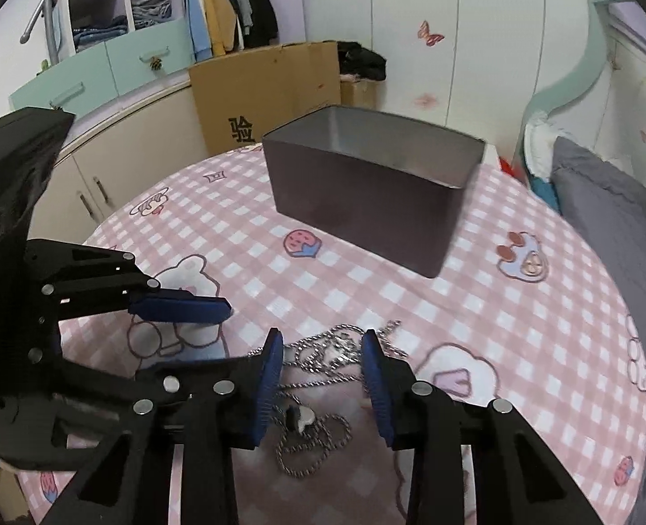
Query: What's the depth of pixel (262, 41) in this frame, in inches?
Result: 38.4 in
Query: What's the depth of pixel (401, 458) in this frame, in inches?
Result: 3.8 in
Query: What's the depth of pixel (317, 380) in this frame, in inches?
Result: 5.0 in
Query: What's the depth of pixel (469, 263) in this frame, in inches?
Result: 6.8 in
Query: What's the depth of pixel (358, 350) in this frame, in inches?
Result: 5.4 in
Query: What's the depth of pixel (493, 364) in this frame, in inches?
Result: 4.8 in
